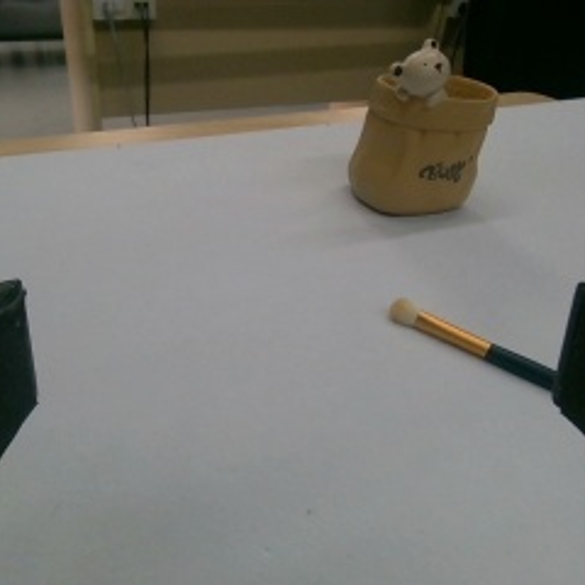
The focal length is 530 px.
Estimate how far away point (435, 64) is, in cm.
29.6
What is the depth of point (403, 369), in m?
0.232
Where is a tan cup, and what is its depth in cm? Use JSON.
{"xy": [413, 169], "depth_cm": 33.2}
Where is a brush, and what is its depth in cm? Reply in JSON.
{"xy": [408, 315], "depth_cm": 25.5}
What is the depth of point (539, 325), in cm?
26.4
